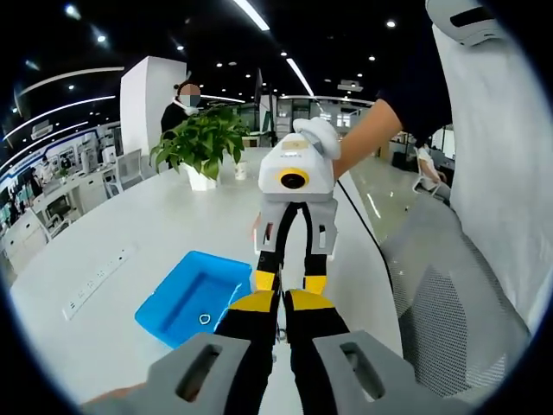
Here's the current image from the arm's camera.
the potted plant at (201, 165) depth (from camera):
0.593 metres
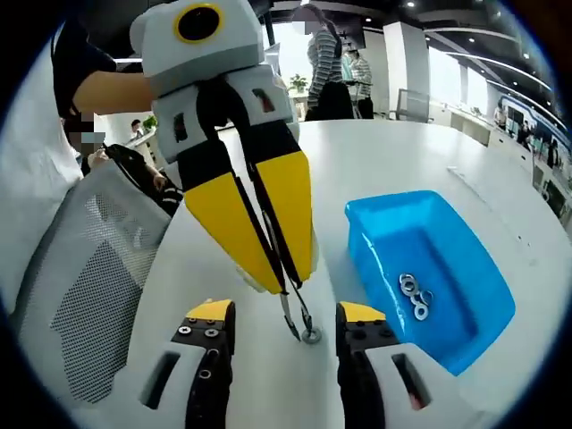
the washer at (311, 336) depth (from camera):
0.129 metres
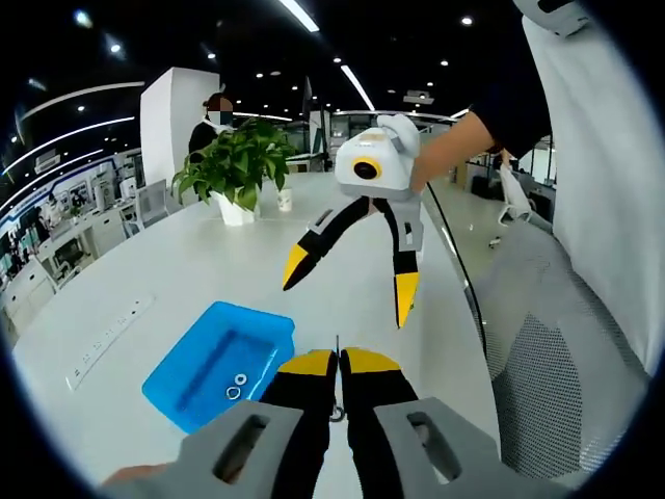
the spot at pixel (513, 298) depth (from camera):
0.244 metres
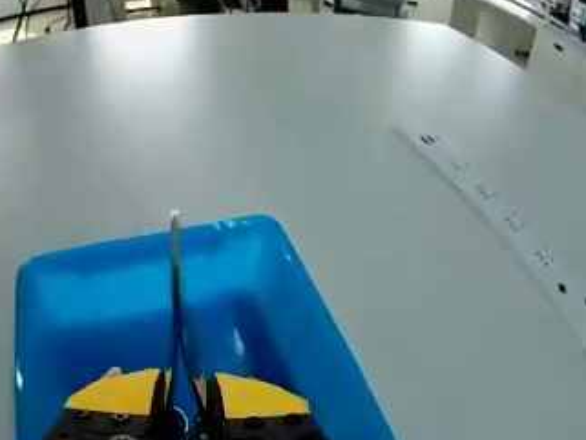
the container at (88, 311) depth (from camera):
0.164 metres
